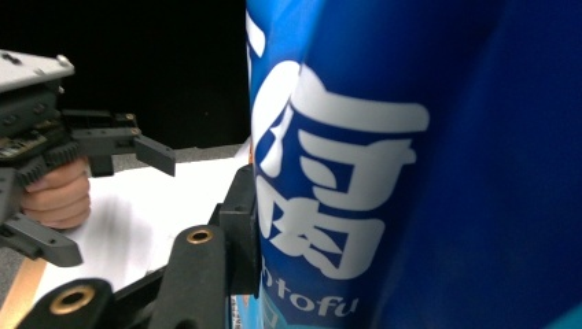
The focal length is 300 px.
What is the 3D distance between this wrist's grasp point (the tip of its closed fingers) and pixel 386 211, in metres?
0.060

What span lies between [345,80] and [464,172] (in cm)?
2.3

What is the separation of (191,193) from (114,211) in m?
0.078

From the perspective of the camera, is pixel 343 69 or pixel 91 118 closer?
pixel 343 69

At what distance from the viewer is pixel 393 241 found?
2.29 inches

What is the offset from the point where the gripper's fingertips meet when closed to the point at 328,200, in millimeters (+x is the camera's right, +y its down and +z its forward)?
(-2, -2, -60)

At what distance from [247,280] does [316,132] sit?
5.1 centimetres

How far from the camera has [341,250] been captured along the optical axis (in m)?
0.059

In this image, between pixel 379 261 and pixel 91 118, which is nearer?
pixel 379 261

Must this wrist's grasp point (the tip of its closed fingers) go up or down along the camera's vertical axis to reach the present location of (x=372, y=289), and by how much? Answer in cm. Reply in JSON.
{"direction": "down", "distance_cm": 2.0}

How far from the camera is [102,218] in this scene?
0.299 metres

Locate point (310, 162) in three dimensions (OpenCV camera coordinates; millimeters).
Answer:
(3, 0, 49)

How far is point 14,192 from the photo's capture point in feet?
0.611

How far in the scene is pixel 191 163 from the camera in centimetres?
36.4

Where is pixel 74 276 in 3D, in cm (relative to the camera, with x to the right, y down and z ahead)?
(-18.6, 9.6, 25.5)

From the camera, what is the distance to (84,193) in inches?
9.85

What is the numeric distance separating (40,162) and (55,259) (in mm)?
81

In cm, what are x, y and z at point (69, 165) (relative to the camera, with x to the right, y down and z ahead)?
(-17.5, 0.0, 23.5)

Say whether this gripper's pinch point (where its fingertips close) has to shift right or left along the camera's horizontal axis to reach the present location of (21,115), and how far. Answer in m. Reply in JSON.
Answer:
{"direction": "left", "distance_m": 0.188}

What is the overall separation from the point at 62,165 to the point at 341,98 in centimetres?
26.5

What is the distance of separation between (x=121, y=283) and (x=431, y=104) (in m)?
0.288

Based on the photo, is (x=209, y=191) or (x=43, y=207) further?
(x=209, y=191)

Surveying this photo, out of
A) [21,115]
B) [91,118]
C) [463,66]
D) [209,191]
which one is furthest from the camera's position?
[209,191]

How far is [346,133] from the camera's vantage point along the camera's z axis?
0.145ft

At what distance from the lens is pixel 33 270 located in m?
0.262

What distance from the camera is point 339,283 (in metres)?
0.066

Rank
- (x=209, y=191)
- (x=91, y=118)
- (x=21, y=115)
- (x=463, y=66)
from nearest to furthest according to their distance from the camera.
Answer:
(x=463, y=66)
(x=21, y=115)
(x=91, y=118)
(x=209, y=191)
